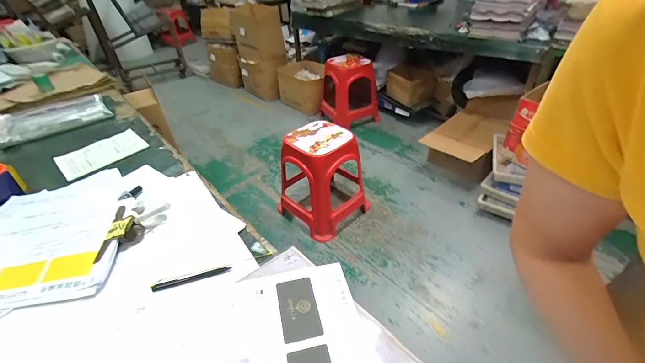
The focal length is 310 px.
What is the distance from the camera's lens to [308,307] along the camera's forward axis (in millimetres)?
422

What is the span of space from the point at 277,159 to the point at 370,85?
2.961 feet

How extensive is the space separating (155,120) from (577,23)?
7.058 feet

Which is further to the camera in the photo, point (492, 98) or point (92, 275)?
point (492, 98)

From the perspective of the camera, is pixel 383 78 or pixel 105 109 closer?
pixel 105 109

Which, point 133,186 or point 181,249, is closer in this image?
point 181,249

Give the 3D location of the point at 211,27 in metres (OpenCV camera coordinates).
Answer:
(-0.883, -1.223, 2.453)

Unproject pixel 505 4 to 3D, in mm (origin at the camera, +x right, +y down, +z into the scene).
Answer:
(909, -881, 1539)

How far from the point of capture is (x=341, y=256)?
60.61 inches

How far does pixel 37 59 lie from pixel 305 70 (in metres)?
1.633

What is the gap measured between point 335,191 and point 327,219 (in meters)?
0.248

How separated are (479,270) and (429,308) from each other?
30.4cm

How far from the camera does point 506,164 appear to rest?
1.580m

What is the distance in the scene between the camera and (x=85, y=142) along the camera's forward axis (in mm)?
931

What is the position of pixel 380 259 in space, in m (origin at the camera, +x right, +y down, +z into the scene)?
(0.280, 0.380, 1.500)

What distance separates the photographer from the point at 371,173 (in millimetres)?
2008

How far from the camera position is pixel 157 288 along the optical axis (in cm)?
53.9

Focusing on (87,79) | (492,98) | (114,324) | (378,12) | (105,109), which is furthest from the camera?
(378,12)

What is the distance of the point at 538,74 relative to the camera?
1.565 meters

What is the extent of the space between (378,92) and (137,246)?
213.5 cm

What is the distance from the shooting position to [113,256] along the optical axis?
586 millimetres

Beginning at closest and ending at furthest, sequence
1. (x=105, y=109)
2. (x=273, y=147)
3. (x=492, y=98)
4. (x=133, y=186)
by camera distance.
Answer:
(x=133, y=186)
(x=105, y=109)
(x=492, y=98)
(x=273, y=147)

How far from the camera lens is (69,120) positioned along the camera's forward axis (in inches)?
39.44
